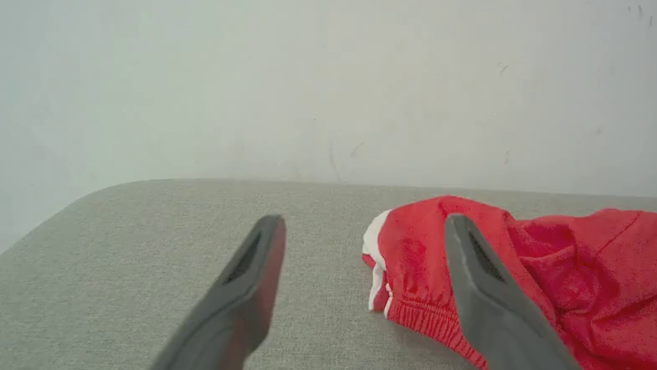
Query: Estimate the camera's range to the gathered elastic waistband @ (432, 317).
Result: Looks like 23.7 cm.
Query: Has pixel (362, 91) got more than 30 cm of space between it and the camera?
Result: yep
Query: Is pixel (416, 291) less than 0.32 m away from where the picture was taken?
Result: yep
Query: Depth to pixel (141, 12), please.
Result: Looks like 58.2 cm.
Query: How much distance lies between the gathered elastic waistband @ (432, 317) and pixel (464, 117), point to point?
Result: Straight line: 41.0 cm.
